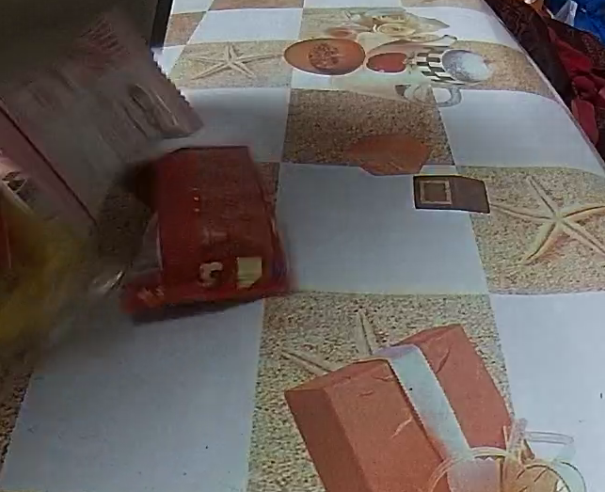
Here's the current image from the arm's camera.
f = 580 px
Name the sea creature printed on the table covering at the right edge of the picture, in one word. Starfish
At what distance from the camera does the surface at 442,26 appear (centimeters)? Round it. 32 cm.
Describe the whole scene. A table covering printed with white and sandy squares, starfish, shells and a gift box fills most of the view. A blurry red packet lies left of the centre, with a pinkish-white pack and something yellow at the left edge. A small dark square-patterned item sits right of the centre, and dark red fabric is visible at the top right.
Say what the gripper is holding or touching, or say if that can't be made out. Can't be made out; the left side is blurry
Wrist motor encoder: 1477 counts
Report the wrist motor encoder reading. 1477 counts
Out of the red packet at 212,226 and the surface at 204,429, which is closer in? The surface at 204,429.
